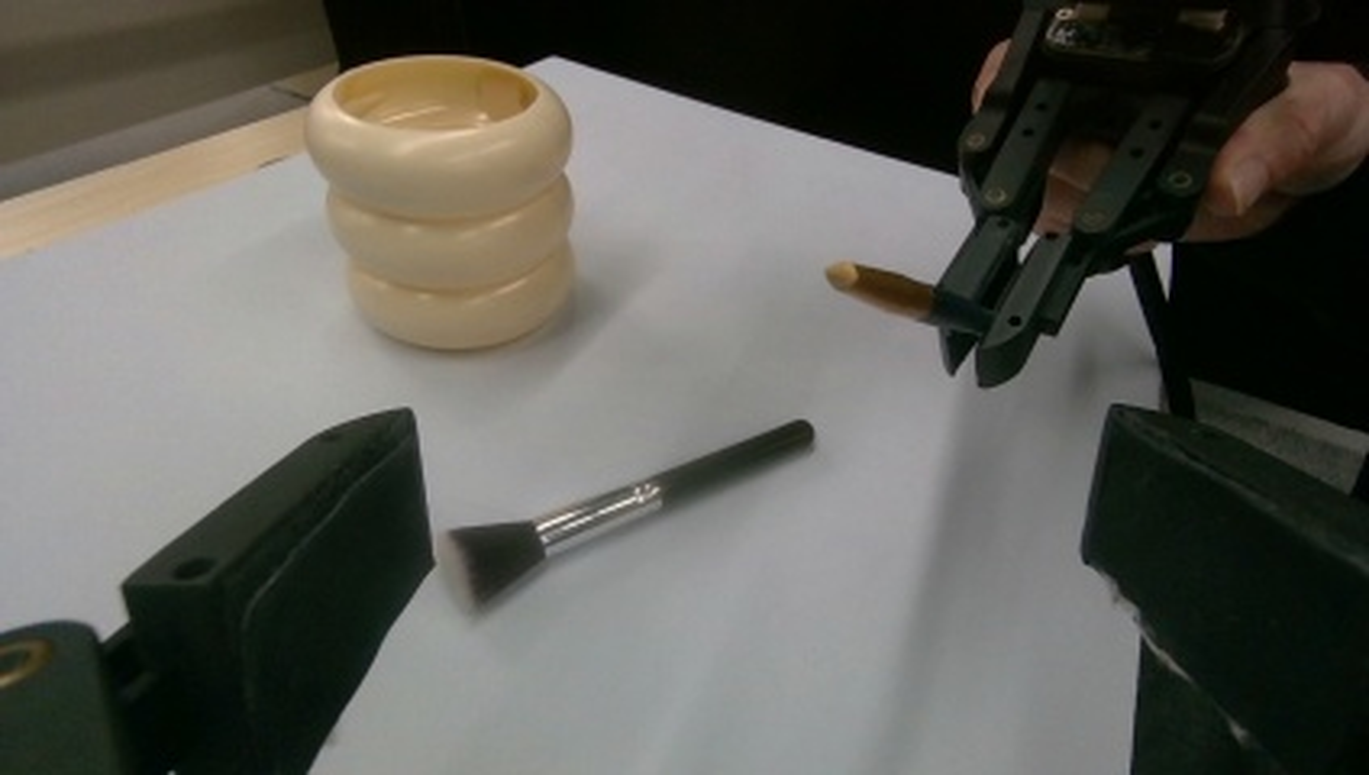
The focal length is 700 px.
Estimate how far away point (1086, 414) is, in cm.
32.0
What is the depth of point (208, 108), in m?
1.389
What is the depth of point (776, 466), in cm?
27.8
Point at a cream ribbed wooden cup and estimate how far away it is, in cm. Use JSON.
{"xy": [414, 230], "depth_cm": 26.6}
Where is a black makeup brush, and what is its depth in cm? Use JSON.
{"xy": [495, 553], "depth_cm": 21.8}
